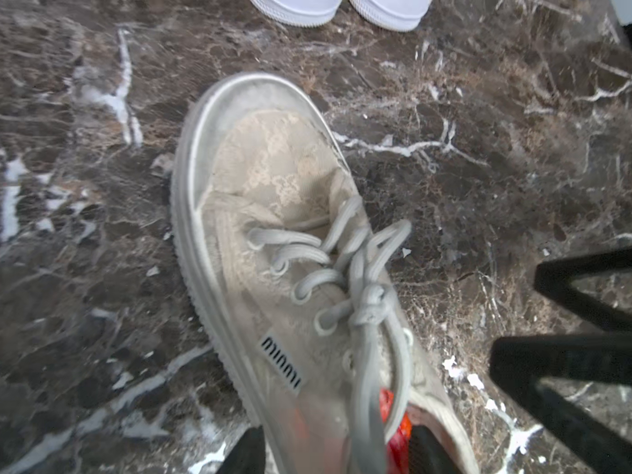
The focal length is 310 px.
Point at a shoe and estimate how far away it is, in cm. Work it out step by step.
Pixel: (282, 255)
Edge pixels: (225, 79), (386, 469)
Span in pixels = √((386 − 225)² + (469 − 79)²) = 422 px
Real span ≈ 16.1 cm
Distance from the camera = focal length × real span ÷ span in pixels = 310 × 16.1 ÷ 422 = 11.8 cm
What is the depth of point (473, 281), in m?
0.24
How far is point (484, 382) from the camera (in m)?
0.23
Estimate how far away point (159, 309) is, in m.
0.16
